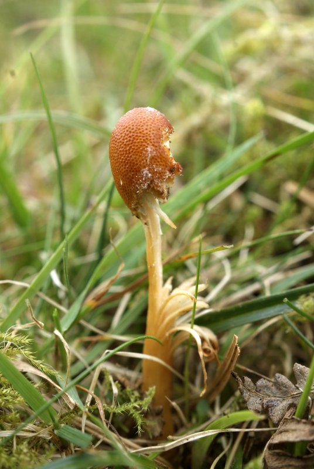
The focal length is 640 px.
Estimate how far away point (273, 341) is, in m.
0.099
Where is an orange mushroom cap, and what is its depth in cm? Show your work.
Position in the image: (142, 156)
Endpoints: (140, 217), (142, 107)
Size in pixels = √((142 − 140)² + (217 − 107)²) = 110 px
Actual size ≈ 1.3 cm
Distance from the camera = focal length × actual size / size in pixels = 640 × 1.3 / 110 = 7.6 cm
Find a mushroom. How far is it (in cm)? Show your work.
Position in the image: (144, 196)
Endpoints: (139, 107), (172, 431)
Size in pixels = √((172 − 139)² + (431 − 107)²) = 326 px
Actual size ≈ 4.0 cm
Distance from the camera = focal length × actual size / size in pixels = 640 × 4.0 / 326 = 7.9 cm
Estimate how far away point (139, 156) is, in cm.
7.6
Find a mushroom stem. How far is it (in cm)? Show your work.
Position in the image: (153, 319)
Endpoints: (149, 197), (163, 433)
Size in pixels = √((163 − 149)² + (433 − 197)²) = 236 px
Actual size ≈ 3.2 cm
Distance from the camera = focal length × actual size / size in pixels = 640 × 3.2 / 236 = 8.7 cm
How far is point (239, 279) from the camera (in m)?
0.106
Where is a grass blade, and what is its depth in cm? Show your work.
Position in the image: (55, 150)
Endpoints: (30, 54), (64, 237)
Size in pixels = √((64 − 30)² + (237 − 54)²) = 186 px
Actual size ≈ 2.9 cm
Distance from the camera = focal length × actual size / size in pixels = 640 × 2.9 / 186 = 10.0 cm
